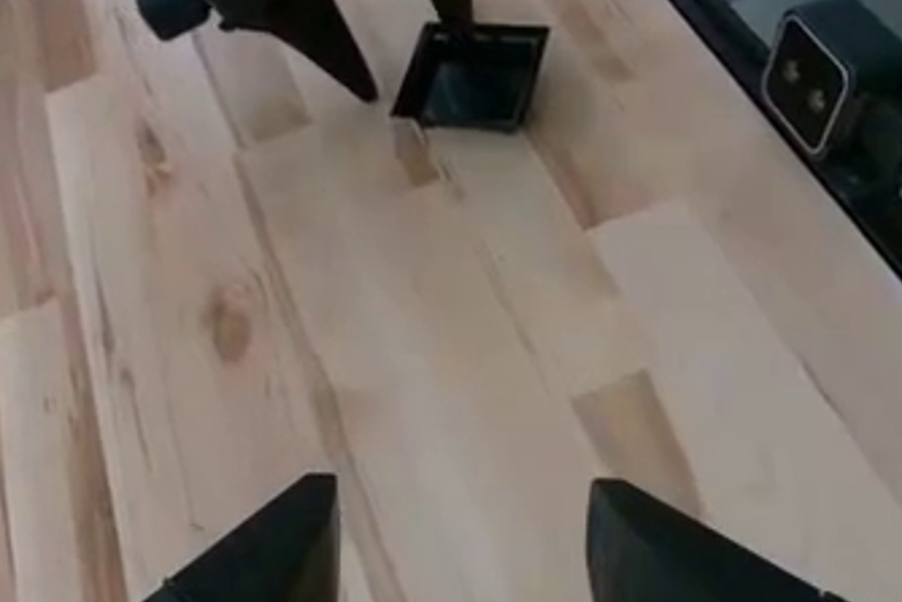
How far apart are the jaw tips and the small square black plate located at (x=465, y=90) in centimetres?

33.4cm.

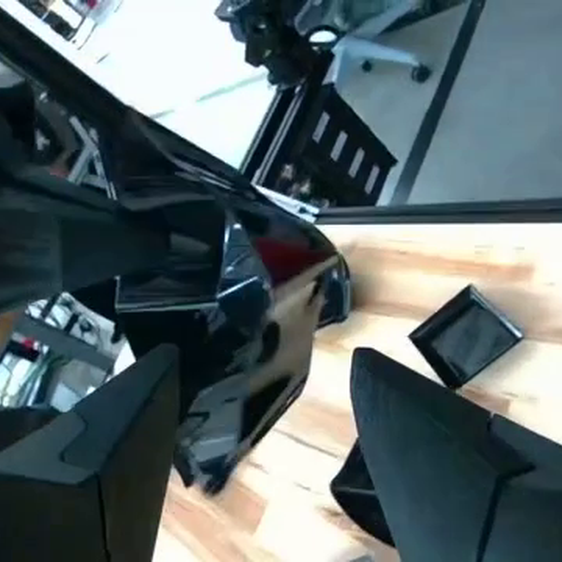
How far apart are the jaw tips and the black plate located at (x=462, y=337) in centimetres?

31.2cm.

